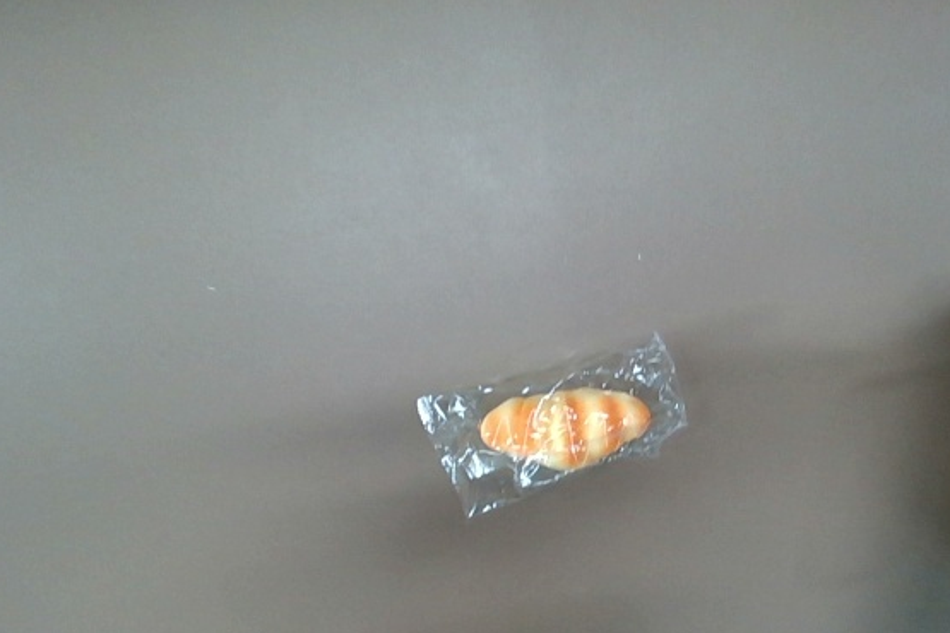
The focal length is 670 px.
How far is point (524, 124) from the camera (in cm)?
51.5
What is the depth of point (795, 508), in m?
0.576
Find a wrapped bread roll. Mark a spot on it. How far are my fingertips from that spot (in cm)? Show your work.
Where the fingertips would meet: at (455, 618), depth ≈ 16.3 cm
Wrapped bread roll: at (565, 426), depth ≈ 55.4 cm
Forward = object depth - fingertip depth = 55.4 - 16.3 = 39.1 cm
Right of the fingertips ≈ 6.3 cm
Down from the fingertips ≈ -3.5 cm
Straight-line distance = √(forward² + right² + down²) = √(39.1² + 6.3² + (-3.5)²) = 39.8 cm
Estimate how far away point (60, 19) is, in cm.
49.2
